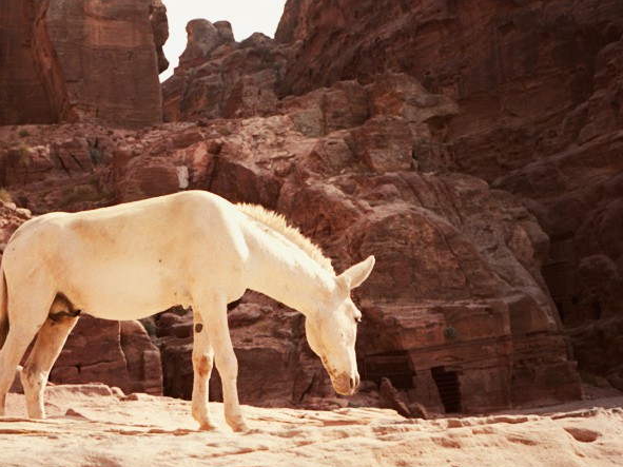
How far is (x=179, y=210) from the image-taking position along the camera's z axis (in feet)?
30.1

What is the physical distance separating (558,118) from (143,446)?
4379 centimetres

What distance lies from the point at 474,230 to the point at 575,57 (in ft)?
69.9

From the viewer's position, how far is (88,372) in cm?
1839

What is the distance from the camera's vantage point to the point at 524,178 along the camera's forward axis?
40.6 meters

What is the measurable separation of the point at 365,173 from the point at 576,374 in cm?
1002

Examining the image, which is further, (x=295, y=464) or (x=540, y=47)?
(x=540, y=47)

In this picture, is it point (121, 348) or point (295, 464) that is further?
point (121, 348)

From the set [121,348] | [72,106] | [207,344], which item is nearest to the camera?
[207,344]

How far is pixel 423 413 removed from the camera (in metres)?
19.7

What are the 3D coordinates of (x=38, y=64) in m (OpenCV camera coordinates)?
(-14.04, -8.70, 42.75)

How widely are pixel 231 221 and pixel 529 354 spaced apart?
774 inches

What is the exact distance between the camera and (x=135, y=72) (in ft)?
138

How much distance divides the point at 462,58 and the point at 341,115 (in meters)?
13.5

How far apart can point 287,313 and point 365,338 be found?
2.79 m

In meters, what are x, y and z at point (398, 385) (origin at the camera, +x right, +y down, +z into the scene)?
(2.57, 4.49, 25.09)

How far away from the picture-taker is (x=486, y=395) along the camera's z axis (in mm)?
25561

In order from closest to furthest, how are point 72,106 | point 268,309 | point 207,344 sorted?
point 207,344 → point 268,309 → point 72,106

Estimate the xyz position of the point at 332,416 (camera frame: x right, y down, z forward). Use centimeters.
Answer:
(30, 266, 1219)

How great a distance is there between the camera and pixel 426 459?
23.0ft

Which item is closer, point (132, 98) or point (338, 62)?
point (132, 98)

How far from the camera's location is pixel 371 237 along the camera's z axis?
88.6 ft

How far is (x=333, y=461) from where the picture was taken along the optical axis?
6.57 meters
